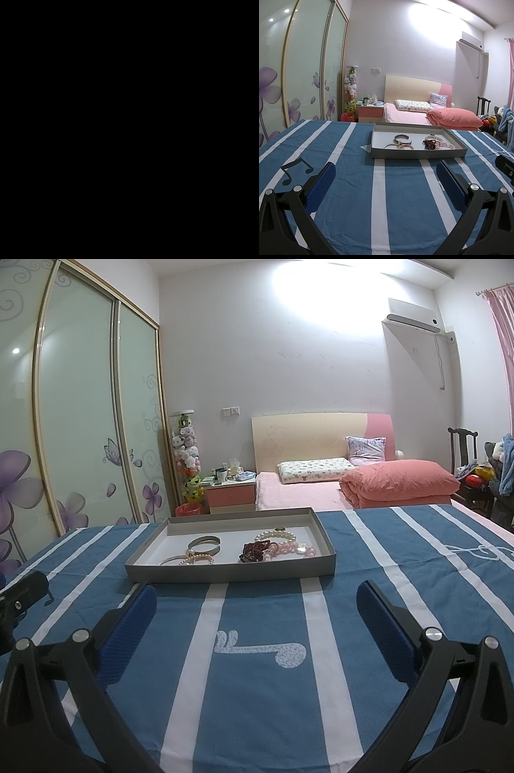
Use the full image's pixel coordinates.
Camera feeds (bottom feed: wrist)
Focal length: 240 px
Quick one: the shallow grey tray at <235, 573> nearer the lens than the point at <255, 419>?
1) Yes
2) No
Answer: 1
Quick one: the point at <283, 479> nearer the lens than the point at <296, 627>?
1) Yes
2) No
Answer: 2
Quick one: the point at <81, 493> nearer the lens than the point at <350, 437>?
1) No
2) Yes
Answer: 2
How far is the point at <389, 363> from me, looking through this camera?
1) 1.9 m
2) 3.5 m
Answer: 1
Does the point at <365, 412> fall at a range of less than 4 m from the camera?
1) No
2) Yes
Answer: 2
